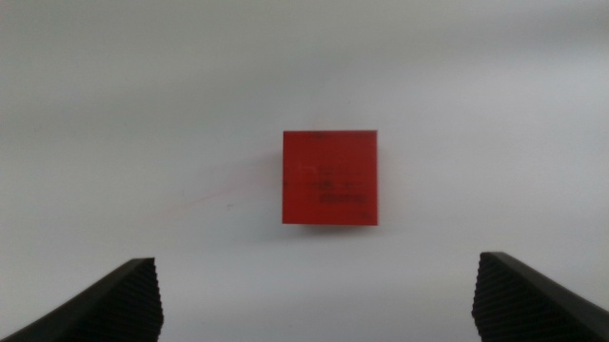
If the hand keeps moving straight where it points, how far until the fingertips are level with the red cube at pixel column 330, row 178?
The red cube at pixel column 330, row 178: 11.5 cm.
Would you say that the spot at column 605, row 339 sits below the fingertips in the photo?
Yes.
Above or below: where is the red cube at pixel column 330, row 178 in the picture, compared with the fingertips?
In the picture, the red cube at pixel column 330, row 178 is above the fingertips.
